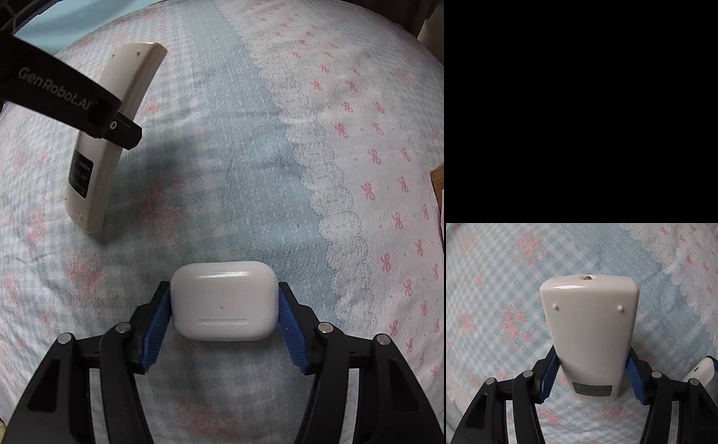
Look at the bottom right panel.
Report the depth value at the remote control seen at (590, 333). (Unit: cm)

It's roughly 8.3 centimetres from the lens.

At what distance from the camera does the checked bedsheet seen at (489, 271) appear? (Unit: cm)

About 15.6 centimetres.

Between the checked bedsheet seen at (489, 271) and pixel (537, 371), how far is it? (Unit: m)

Looks like 0.177 metres.

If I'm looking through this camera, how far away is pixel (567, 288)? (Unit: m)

Pixel (567, 288) sits about 0.067 metres away.

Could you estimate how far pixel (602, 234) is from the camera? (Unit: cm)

I'd estimate 14.0 centimetres.

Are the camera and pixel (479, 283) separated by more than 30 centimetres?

no

